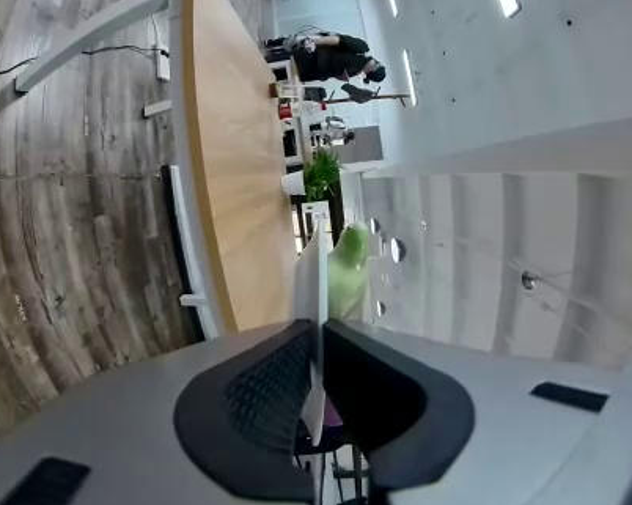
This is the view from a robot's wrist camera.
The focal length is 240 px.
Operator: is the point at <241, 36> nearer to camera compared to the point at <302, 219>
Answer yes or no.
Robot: Yes.
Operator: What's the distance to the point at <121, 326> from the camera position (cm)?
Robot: 85.7
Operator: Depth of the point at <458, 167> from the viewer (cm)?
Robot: 182.3
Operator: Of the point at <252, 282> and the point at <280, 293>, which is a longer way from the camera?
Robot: point at <280, 293>
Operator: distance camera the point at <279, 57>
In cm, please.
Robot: 189.7
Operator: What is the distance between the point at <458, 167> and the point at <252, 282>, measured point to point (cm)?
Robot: 206.3
